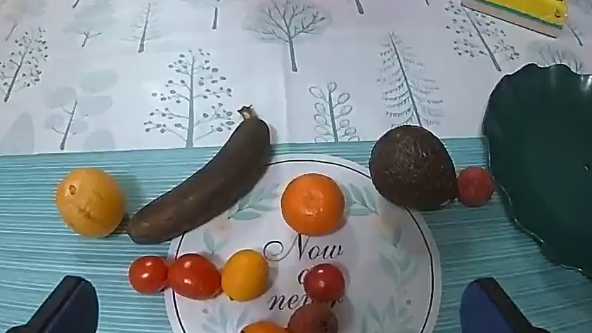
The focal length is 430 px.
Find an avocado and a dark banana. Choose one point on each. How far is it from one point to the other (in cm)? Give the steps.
Avocado: at (412, 168), depth ≈ 29.7 cm
Dark banana: at (203, 185), depth ≈ 31.4 cm
Difference across the image ≈ 15.0 cm
Depth difference = 31.4 − 29.7 = 1.7 cm
Straight-line distance = √(difference across the image² + depth difference²) = √(15.0² + 1.7²) = 15.1 cm
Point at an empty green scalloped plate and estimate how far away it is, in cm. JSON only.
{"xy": [586, 175], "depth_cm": 33.1}
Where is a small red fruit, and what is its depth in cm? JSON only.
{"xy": [475, 185], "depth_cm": 30.9}
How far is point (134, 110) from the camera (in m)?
0.40
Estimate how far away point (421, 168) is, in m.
0.30
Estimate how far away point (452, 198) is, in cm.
30.8
